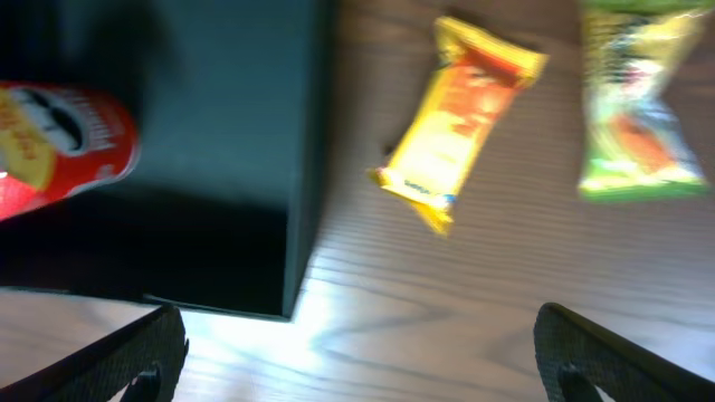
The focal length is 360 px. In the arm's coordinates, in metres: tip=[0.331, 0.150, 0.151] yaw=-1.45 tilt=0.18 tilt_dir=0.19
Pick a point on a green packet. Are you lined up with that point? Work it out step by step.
Green packet: at (644, 32)
Where the gripper would land: (358, 192)
Gap right in the image: about 0.154 m
Gap up in the image: about 0.097 m
Image right, in the arm's axes = (cos(yaw), sin(yaw)) = (cos(-1.45), sin(-1.45)) = (0.121, -0.993)
Image up, in the arm's axes = (-sin(yaw), cos(yaw)) = (0.993, 0.121)
Move = gap right * image right + gap up * image up = 0.154 * (0.121, -0.993) + 0.097 * (0.993, 0.121) = (0.115, -0.141) m
New position = tip + move = (0.331, 0.150) + (0.115, -0.141) = (0.446, 0.009) m
Distance to move = sqrt(0.115^2 + (-0.141)^2) = 0.182 m
Lined up (within 0.02 m)? 0.182 >= 0.02, so no
